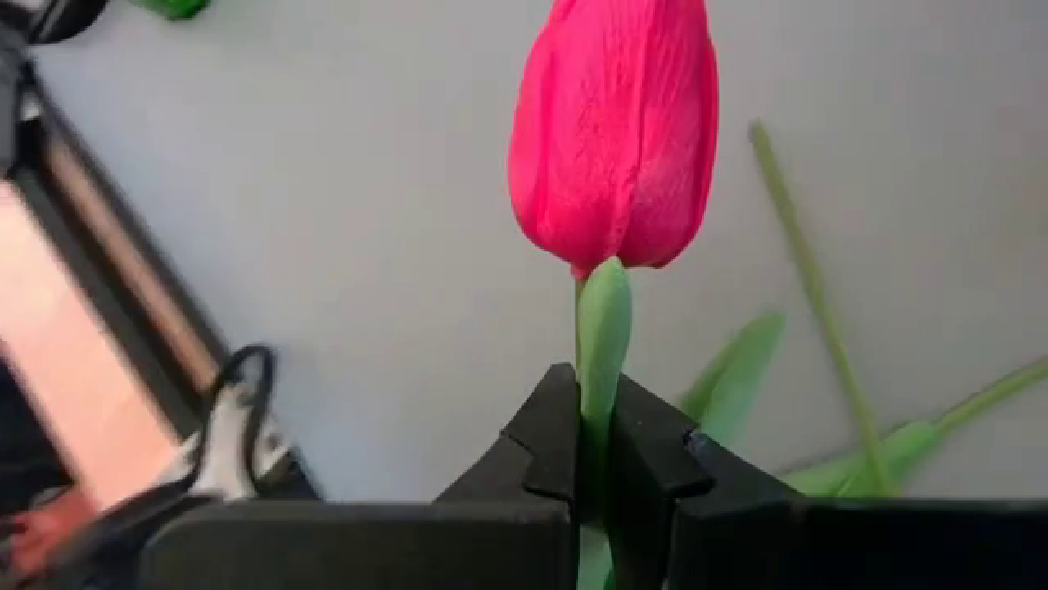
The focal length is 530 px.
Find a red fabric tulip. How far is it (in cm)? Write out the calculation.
Location: (613, 145)
Opposite edges: (511, 138), (714, 138)
Size in the image = 714 - 511 = 203 px
True size ≈ 3.0 cm
Distance from the camera = focal length × true size / size in the image = 530 × 3.0 / 203 = 7.8 cm
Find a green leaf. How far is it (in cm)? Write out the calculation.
Location: (718, 400)
Opposite edges: (718, 354), (760, 386)
Size in the image = √((760 - 718)² + (386 - 354)²) = 53 px
True size ≈ 2.2 cm
Distance from the camera = focal length × true size / size in the image = 530 × 2.2 / 53 = 22.0 cm
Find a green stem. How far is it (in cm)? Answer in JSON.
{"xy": [813, 279], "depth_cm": 22.7}
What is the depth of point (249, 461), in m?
0.274
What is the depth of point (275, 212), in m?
0.308
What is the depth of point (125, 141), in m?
0.342
